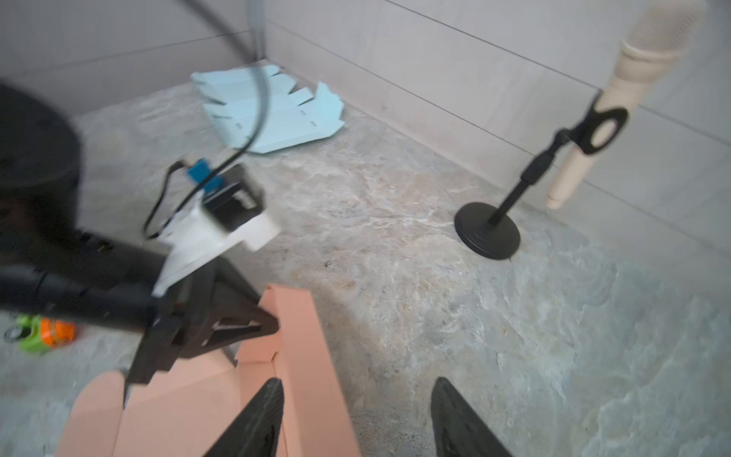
Q: Pixel (x=95, y=274) is how far from the camera?
a) 0.157 metres
b) 0.308 metres
A: a) 0.157 metres
Q: Pixel (x=221, y=426) is how far from the camera?
a) 0.088 metres
b) 0.148 metres
c) 0.247 metres
A: c) 0.247 metres
Q: Pixel (x=107, y=166) is how far from the camera?
a) 0.407 metres
b) 1.946 metres
c) 0.890 metres
A: a) 0.407 metres
Q: Pixel (x=479, y=316) is how far from the camera?
a) 0.628 metres
b) 0.359 metres
c) 0.206 metres
A: b) 0.359 metres
Q: Pixel (x=309, y=155) is how far from the camera?
a) 0.500 metres
b) 2.731 metres
c) 1.550 metres
d) 0.880 metres
A: a) 0.500 metres
Q: Pixel (x=437, y=108) is how far from the camera?
a) 0.262 metres
b) 0.057 metres
c) 0.561 metres
d) 0.122 metres
A: c) 0.561 metres
Q: What is the distance between the camera and pixel (x=83, y=234)?
a) 0.437 metres
b) 0.269 metres
c) 0.165 metres
A: c) 0.165 metres
Q: Let me check the distance from pixel (x=221, y=426) to pixel (x=95, y=274).
a) 0.175 metres
b) 0.104 metres
A: a) 0.175 metres
